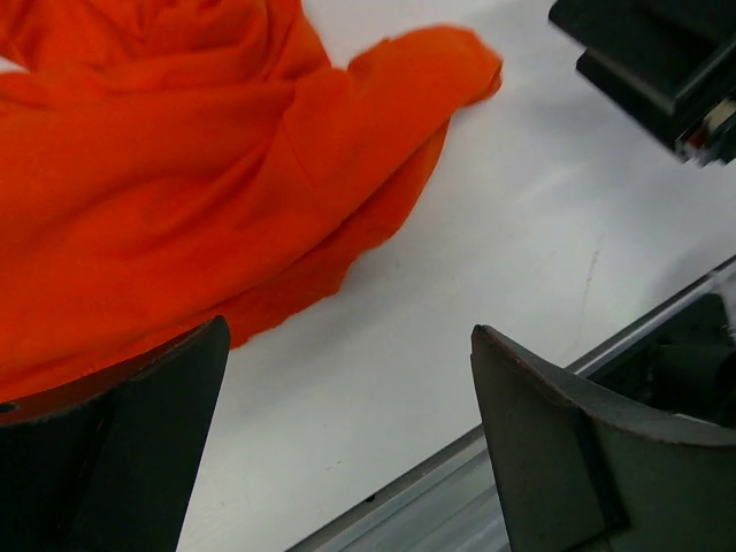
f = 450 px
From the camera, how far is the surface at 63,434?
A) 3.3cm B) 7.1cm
B
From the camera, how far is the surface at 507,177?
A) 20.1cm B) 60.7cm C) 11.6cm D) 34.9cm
D
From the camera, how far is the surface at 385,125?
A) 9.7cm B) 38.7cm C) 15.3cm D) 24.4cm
D
